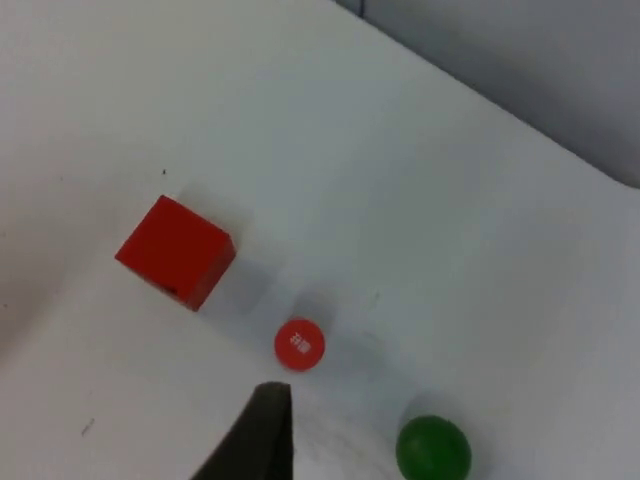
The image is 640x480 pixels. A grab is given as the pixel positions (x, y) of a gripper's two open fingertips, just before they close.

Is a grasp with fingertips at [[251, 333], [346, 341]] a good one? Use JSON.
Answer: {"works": true}

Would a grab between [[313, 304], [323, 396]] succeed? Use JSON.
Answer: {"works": true}

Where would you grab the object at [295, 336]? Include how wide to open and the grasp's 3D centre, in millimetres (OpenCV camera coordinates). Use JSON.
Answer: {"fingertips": [[258, 340], [338, 361]], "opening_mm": 51, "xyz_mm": [-13, 58, 372]}

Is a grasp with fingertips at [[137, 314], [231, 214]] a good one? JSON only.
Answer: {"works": true}

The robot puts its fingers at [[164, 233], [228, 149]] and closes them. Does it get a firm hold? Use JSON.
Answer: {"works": false, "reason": "finger_hits_object"}

